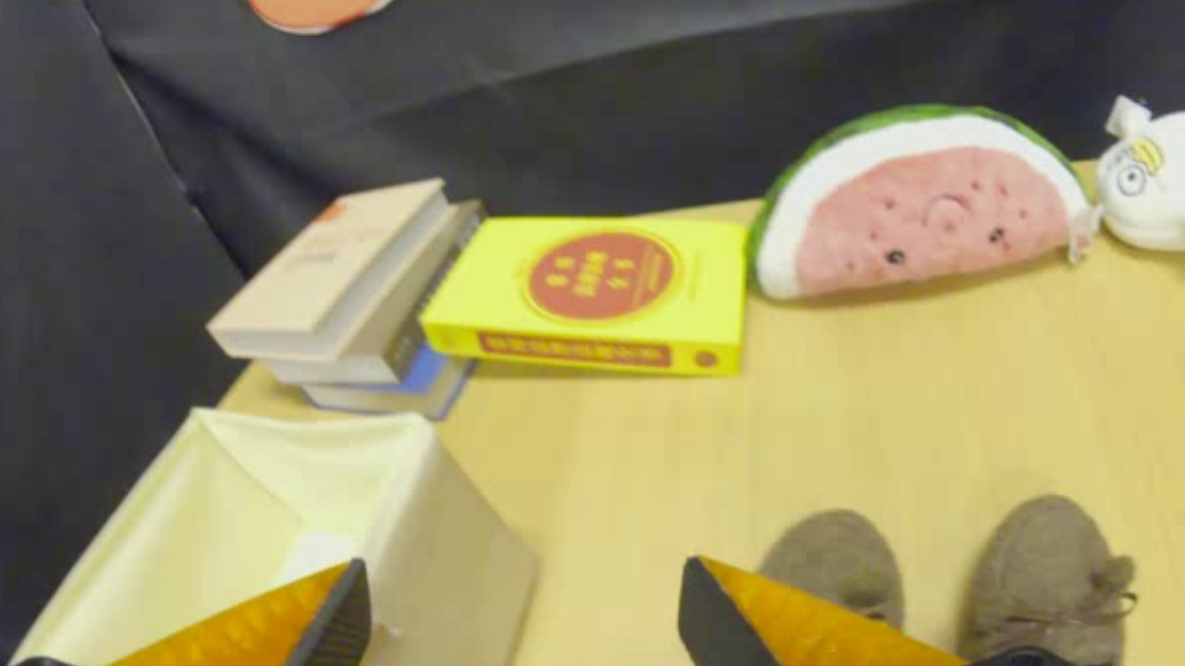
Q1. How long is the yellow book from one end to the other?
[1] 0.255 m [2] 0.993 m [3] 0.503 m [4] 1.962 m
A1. 1

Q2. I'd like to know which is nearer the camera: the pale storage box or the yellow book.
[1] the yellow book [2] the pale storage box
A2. 2

